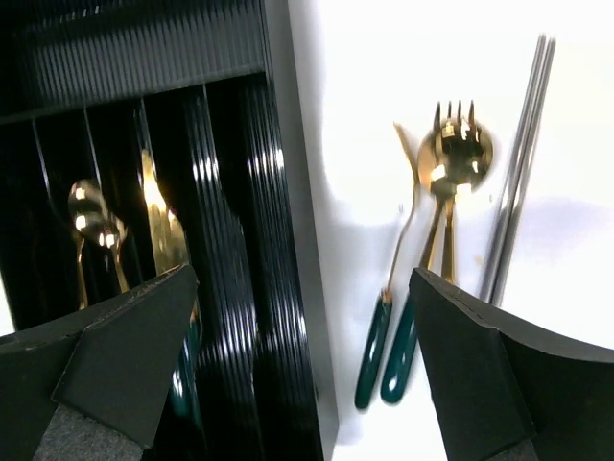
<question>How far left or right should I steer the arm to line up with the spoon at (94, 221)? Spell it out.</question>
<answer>Left: fifteen centimetres</answer>
